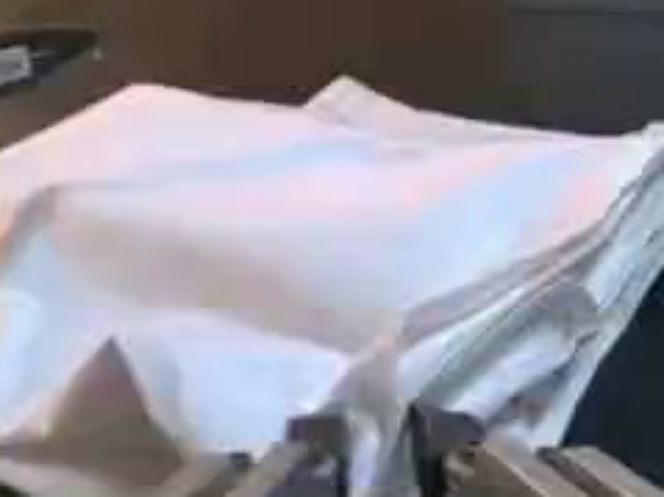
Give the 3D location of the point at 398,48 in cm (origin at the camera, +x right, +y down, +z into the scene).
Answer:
(3.8, -11.6, 52.1)

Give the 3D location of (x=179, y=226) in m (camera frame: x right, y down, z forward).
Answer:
(-0.051, -0.008, 0.302)

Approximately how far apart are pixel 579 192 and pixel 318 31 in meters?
0.30

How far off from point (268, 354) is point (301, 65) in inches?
11.68

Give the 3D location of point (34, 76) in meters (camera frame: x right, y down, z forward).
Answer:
(-0.095, -0.055, 0.286)

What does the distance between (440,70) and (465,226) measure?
21.2cm

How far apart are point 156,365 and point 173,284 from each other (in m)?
0.05

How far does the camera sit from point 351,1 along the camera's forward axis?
1.978ft

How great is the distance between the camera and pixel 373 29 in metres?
0.55

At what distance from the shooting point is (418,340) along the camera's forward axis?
245mm

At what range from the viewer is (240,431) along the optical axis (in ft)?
0.77

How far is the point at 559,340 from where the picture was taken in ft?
0.89

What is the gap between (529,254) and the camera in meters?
0.28

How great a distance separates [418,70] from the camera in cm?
49.0

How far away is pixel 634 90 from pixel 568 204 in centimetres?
15.2

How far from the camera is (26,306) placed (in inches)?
12.06

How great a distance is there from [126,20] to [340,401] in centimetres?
48.3

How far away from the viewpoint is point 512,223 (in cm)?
29.5
